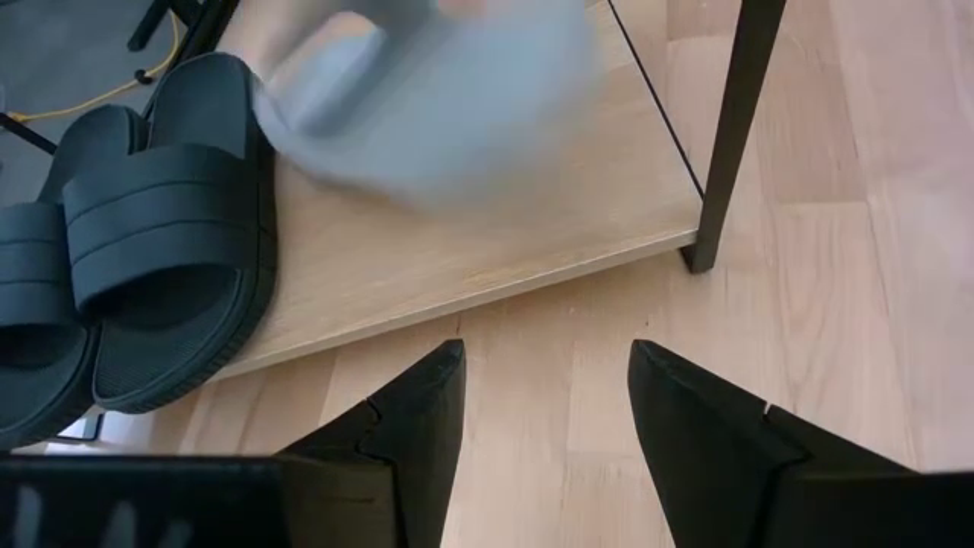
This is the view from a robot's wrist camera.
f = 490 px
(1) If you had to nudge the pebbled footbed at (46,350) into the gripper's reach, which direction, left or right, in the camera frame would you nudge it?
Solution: right
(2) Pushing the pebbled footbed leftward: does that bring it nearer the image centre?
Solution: no
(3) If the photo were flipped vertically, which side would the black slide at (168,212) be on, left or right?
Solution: left
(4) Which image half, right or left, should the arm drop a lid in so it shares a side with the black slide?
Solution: left
